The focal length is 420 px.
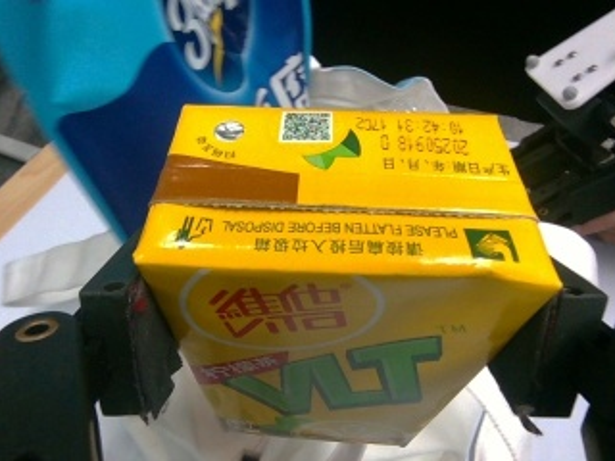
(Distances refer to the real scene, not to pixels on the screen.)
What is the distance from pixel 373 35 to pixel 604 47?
1.216 ft

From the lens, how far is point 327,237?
7.0cm

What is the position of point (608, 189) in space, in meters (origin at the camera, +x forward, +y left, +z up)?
(0.252, -0.175, 0.024)

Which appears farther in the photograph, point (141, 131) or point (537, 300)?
point (141, 131)

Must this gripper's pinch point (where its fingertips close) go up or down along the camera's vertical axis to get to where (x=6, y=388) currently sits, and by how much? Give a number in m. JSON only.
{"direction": "down", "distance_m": 0.019}

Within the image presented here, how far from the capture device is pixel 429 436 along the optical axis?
0.655ft

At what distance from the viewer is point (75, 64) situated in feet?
0.349

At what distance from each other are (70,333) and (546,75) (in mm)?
272

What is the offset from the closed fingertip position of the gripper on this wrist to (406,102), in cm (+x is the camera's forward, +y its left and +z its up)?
(22.3, -7.5, 10.3)

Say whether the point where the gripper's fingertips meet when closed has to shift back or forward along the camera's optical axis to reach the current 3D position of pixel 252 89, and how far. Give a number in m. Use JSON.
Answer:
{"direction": "forward", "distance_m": 0.077}

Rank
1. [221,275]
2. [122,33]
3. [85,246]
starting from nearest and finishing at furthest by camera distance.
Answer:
[221,275], [122,33], [85,246]

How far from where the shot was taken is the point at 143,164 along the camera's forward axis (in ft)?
0.439

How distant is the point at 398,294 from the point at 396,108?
0.296 metres

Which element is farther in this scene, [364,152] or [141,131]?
[141,131]

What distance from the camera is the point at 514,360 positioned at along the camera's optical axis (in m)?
0.081

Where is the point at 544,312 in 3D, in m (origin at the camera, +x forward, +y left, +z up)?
(0.072, -0.040, -0.014)

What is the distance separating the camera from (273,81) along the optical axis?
0.206 meters

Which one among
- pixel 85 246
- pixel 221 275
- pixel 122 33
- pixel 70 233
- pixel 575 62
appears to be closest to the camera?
pixel 221 275

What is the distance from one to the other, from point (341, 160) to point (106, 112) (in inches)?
2.97

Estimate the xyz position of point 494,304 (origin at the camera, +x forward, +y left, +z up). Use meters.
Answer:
(0.073, -0.032, -0.013)

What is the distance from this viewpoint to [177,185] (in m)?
0.077

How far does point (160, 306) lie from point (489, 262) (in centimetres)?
5.8

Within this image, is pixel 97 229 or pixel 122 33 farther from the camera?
pixel 97 229

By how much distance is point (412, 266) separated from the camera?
0.222ft

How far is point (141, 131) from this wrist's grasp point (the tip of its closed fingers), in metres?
0.068

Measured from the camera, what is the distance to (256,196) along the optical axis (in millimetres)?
76
